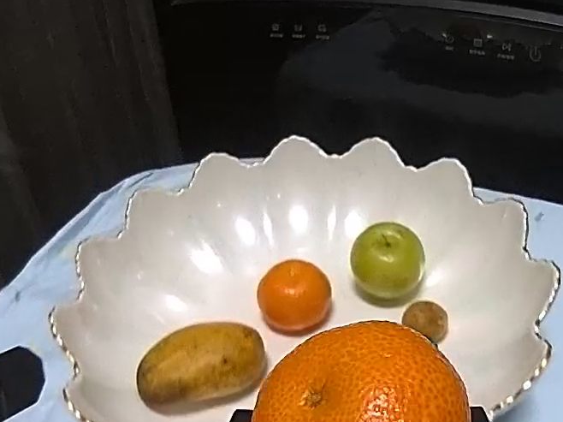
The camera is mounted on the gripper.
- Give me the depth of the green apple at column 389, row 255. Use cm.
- 32.2 cm
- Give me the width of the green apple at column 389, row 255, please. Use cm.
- 4.7 cm
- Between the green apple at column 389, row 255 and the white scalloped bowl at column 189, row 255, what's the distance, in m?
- 0.146 m
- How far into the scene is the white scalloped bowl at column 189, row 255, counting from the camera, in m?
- 0.363 m
